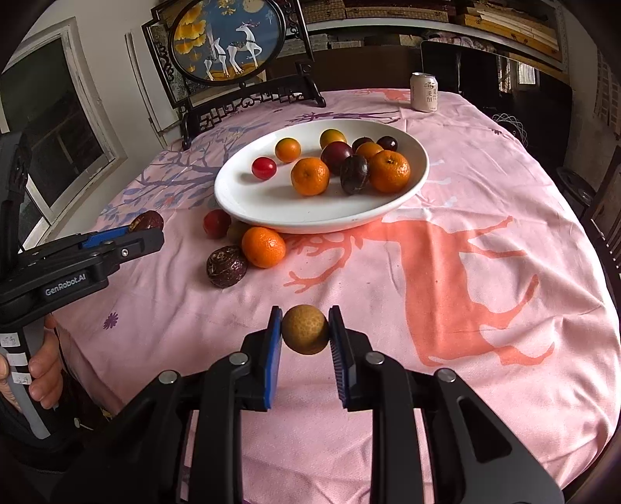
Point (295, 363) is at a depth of 15 centimeters.
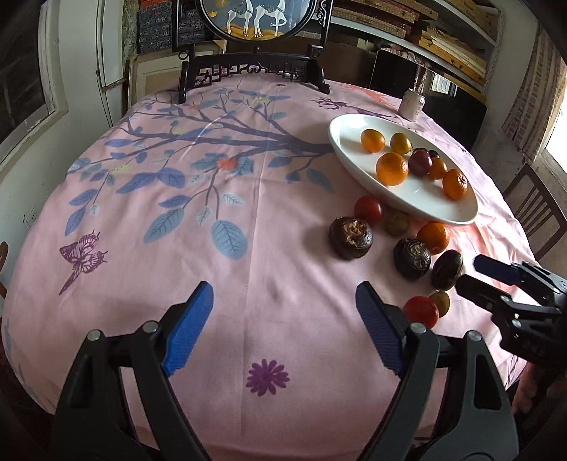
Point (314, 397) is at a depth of 11 centimeters.
